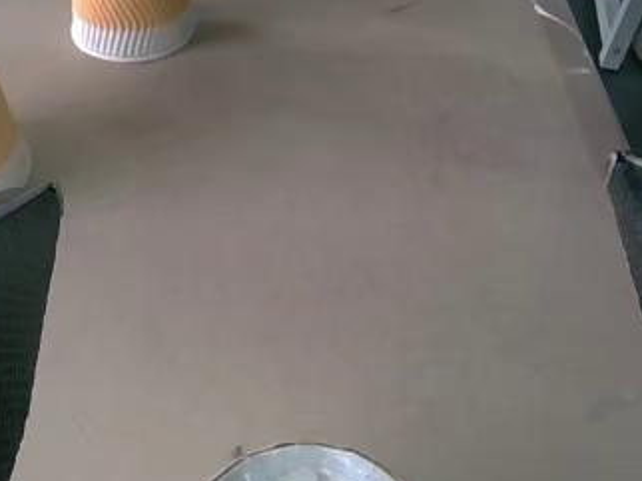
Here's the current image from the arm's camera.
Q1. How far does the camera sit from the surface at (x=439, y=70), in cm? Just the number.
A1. 42.8

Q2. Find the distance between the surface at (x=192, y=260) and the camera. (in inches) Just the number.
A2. 12.9

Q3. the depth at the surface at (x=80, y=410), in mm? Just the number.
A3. 278

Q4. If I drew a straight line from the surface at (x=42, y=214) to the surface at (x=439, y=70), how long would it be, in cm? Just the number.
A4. 36.1

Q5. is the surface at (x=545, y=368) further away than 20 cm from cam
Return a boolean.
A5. true

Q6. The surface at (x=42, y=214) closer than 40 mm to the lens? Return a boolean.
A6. false

